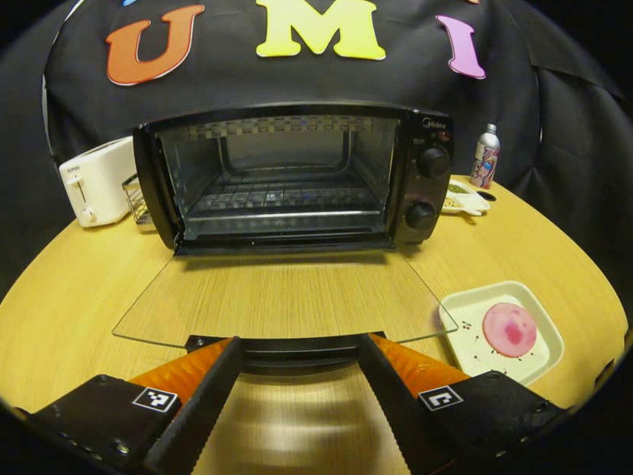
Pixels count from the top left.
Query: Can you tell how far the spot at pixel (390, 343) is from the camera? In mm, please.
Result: 126 millimetres
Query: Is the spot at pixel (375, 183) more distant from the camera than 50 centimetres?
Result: no
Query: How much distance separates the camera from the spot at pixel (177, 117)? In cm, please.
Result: 17.4 centimetres
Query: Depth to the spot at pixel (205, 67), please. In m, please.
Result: 0.406 metres
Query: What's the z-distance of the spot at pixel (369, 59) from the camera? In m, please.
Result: 0.453 metres
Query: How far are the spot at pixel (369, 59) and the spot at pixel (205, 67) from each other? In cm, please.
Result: 40.0 centimetres
